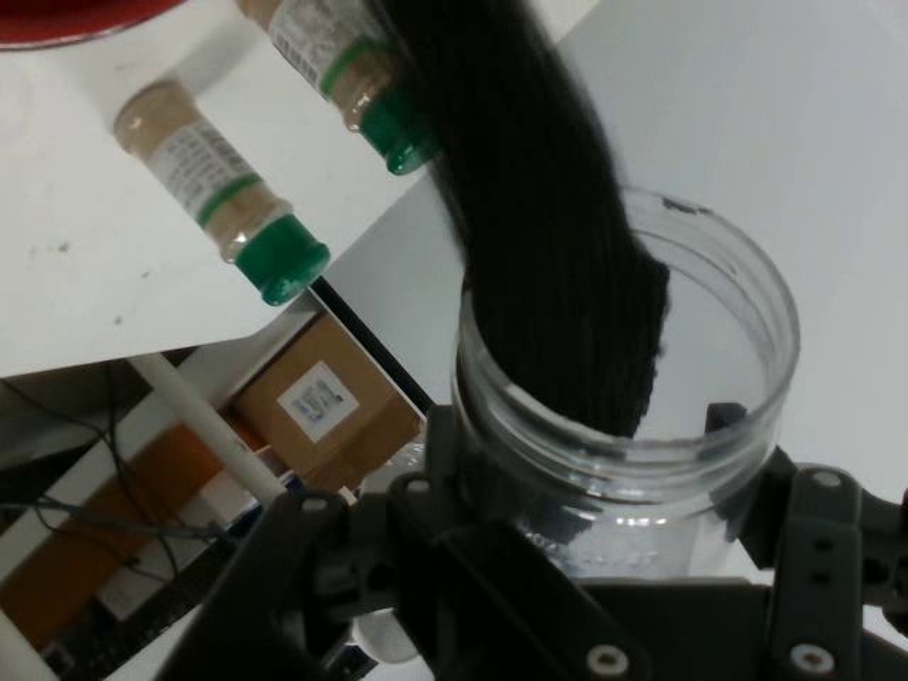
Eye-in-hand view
Prompt: Does hugging the left side of the frame give more or less clearance from the jar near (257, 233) than hugging the right side?
Response: less

Prompt: Would turning the camera right reduce the error in centring the jar?
Response: no

